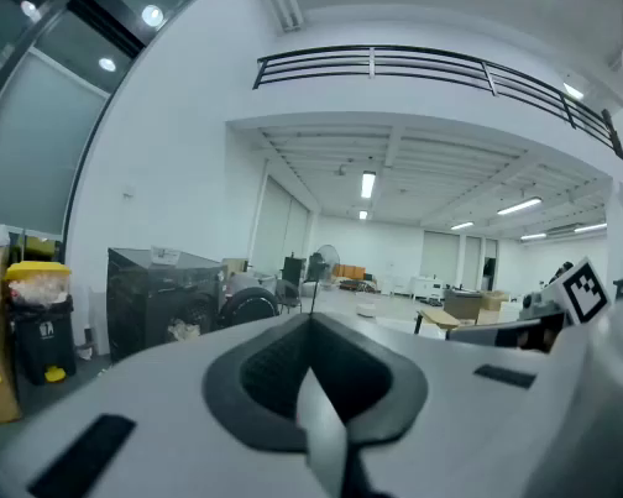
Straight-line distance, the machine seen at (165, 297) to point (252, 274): 2.07 m.
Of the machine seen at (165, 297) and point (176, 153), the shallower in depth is the machine seen at (165, 297).
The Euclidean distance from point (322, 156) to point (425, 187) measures 2.12 m.
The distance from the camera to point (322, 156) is 2.84 m.
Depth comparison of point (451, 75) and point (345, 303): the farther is point (345, 303).
